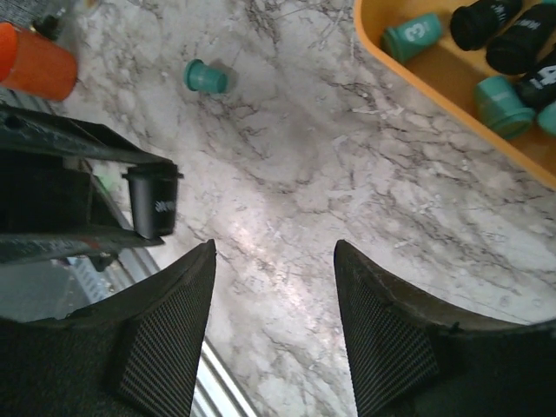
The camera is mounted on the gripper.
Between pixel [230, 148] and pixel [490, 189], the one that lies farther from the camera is pixel [230, 148].
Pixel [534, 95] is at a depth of 0.244 m.
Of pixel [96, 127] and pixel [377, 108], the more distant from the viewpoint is pixel [377, 108].
